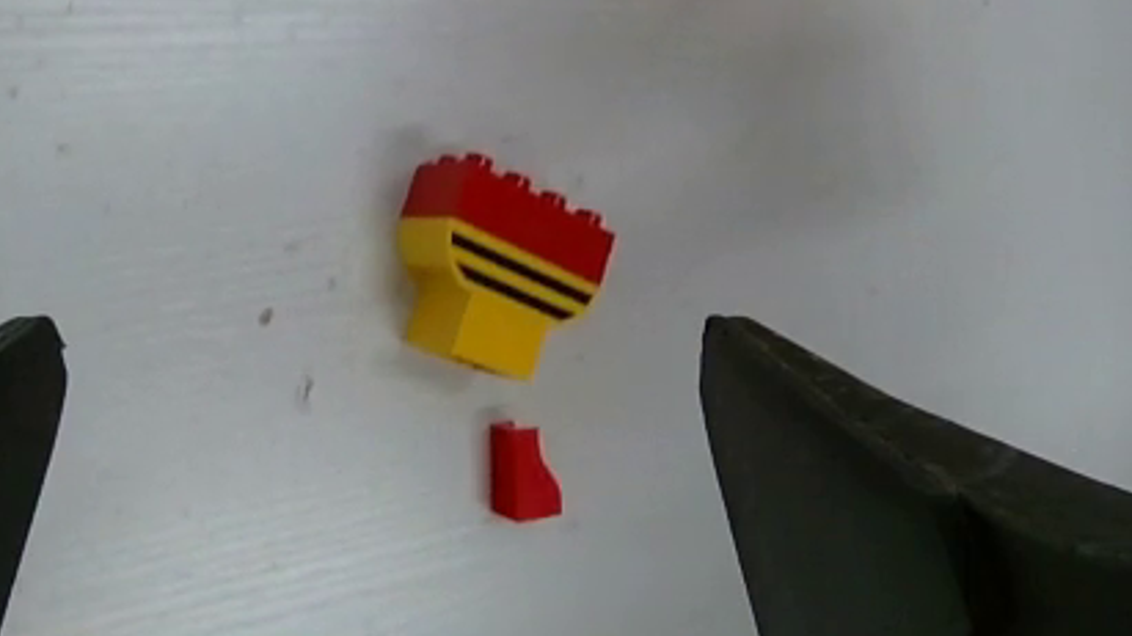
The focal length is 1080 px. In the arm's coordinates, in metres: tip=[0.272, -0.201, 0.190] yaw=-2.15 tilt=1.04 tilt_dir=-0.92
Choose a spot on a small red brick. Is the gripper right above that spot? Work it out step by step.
Small red brick: pixel (524, 474)
Where the gripper would land: (78, 316)
Error right in the image: about 0.147 m
Error up in the image: about -0.055 m
Image right, in the arm's axes = (cos(yaw), sin(yaw)) = (cos(-2.15), sin(-2.15)) = (-0.547, -0.837)
Image up, in the arm's axes = (-sin(yaw), cos(yaw)) = (0.837, -0.547)
Move = error right * image right + error up * image up = 0.147 * (-0.547, -0.837) + (-0.055) * (0.837, -0.547) = (-0.126, -0.093) m
New position = tip + move = (0.272, -0.201) + (-0.126, -0.093) = (0.146, -0.294) m
Length of the move = sqrt((-0.126)^2 + (-0.093)^2) = 0.157 m
Lined up (within 0.02 m)? 0.157 >= 0.02, so no
